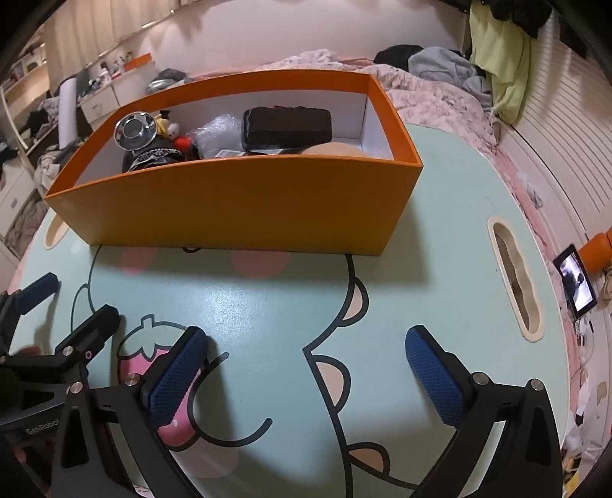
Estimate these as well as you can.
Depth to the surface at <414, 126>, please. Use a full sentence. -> The depth of the surface at <414, 126> is 216 mm.
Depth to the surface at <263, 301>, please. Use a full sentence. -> The depth of the surface at <263, 301> is 122 mm.
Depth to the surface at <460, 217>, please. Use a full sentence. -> The depth of the surface at <460, 217> is 151 mm.
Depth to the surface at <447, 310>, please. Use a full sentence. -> The depth of the surface at <447, 310> is 117 mm.
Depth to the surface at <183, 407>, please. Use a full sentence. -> The depth of the surface at <183, 407> is 92 mm.
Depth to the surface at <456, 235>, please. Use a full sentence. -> The depth of the surface at <456, 235> is 143 mm.
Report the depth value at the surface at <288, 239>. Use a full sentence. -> The surface at <288, 239> sits 123 mm from the camera.
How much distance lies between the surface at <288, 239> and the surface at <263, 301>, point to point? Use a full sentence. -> Between the surface at <288, 239> and the surface at <263, 301>, the distance is 35 mm.
